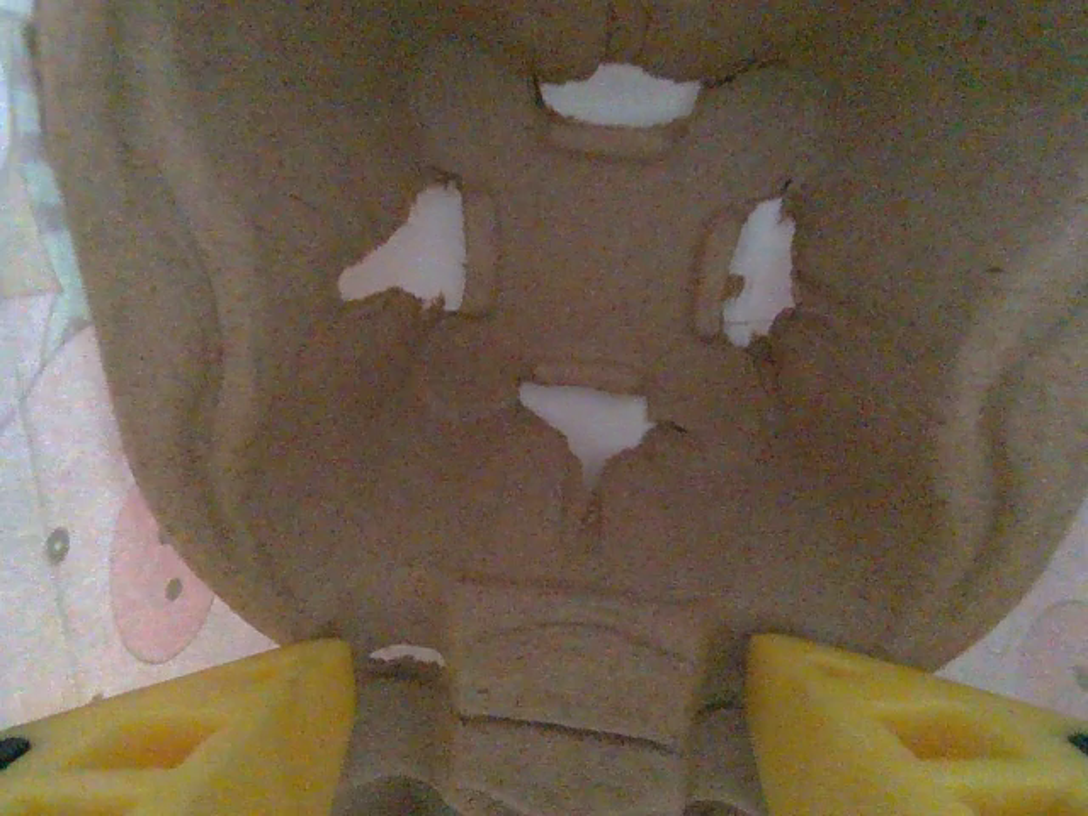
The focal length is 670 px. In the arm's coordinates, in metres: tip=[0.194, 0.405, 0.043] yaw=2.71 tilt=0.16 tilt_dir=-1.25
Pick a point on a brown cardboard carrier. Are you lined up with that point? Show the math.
Brown cardboard carrier: at (859, 480)
Spot straight below the gripper: (548, 667)
Offset right in the picture ≈ 0.041 m
Offset up in the picture ≈ 0.026 m
Picture right, in the arm's axes = (cos(yaw), sin(yaw)) = (cos(2.71), sin(2.71)) = (-0.908, 0.418)
Picture up, in the arm's axes = (-sin(yaw), cos(yaw)) = (-0.418, -0.908)
Move = offset right × picture right + offset up × picture up = 0.041 × (-0.908, 0.418) + 0.026 × (-0.418, -0.908) = (-0.048, -0.006) m
New position = tip + move = (0.194, 0.405) + (-0.048, -0.006) = (0.146, 0.399) m
Distance to move = √((-0.048)² + (-0.006)²) = 0.048 m
Lined up (within 0.02 m)? 0.048 ≥ 0.02, so no
